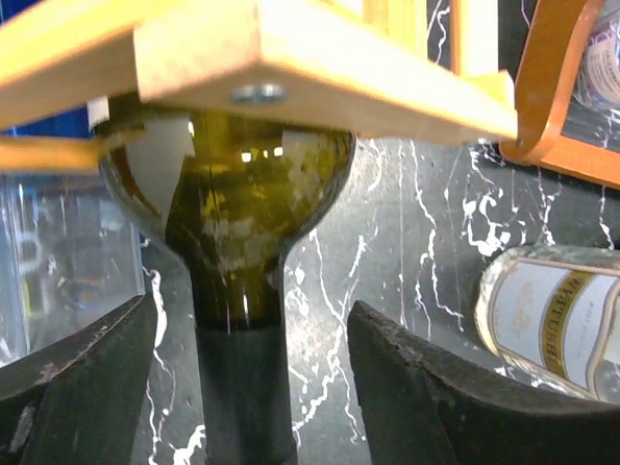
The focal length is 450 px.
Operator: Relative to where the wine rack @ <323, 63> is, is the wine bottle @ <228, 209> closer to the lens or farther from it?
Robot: farther
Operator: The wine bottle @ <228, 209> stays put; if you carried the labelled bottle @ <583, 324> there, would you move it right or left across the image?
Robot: left
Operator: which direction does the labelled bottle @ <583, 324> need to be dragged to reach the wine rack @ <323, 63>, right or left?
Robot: left
